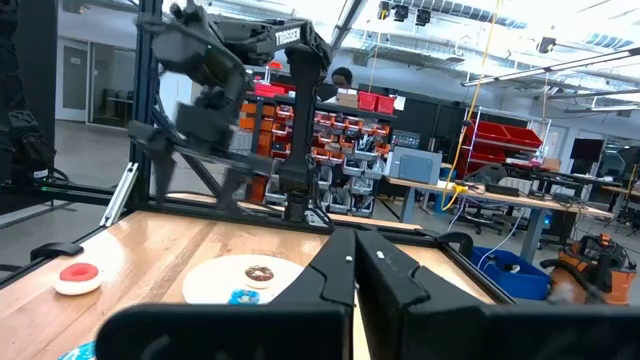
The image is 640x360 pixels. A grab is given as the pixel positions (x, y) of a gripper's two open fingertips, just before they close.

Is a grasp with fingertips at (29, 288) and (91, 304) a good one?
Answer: No

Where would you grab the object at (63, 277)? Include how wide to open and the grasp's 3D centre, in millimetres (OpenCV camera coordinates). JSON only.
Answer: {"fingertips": [[43, 289], [111, 280]], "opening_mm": 71, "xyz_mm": [-319, 135, 420]}

